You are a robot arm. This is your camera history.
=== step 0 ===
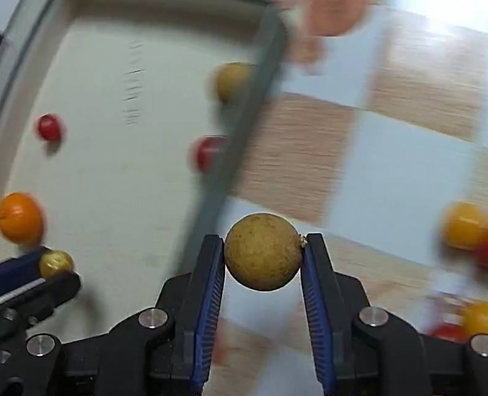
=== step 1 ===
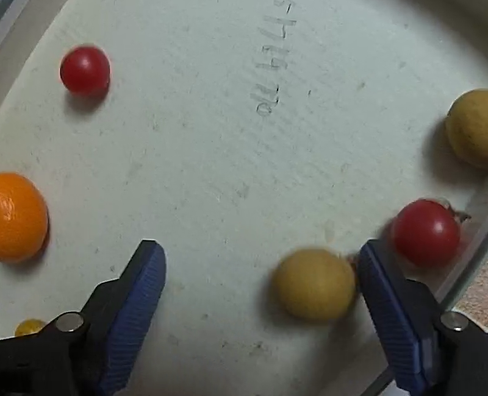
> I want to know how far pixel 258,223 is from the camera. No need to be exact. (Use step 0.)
12 centimeters.
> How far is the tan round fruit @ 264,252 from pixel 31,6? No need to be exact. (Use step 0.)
166 centimeters.
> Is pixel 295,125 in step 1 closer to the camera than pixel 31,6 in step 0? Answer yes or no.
Yes.
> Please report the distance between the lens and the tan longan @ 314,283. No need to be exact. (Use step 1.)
11 centimeters.
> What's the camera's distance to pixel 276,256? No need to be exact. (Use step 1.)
13 centimeters.
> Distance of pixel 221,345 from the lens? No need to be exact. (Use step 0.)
20 centimeters.
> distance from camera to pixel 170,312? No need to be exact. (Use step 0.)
8 centimeters.
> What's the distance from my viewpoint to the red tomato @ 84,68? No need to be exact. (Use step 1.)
13 centimeters.
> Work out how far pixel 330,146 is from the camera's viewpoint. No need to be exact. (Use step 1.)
13 centimeters.
